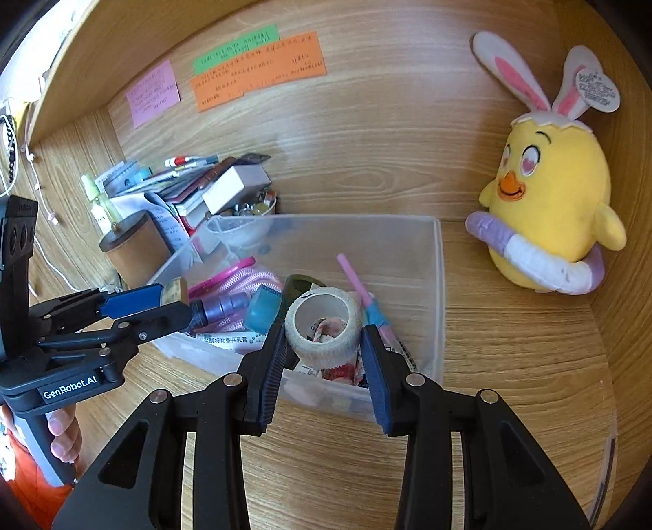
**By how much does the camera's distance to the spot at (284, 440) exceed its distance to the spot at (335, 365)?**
0.042m

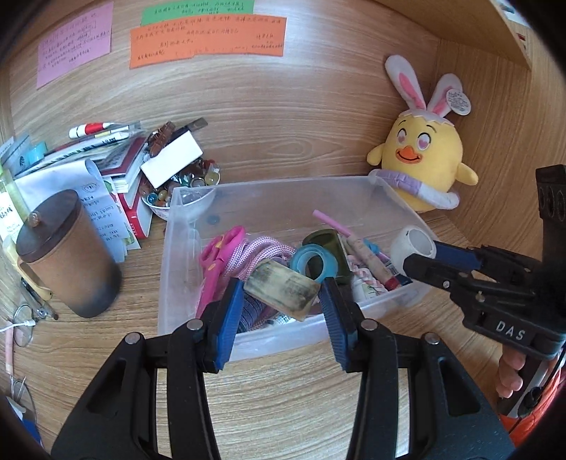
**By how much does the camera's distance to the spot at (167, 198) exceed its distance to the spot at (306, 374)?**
0.073m

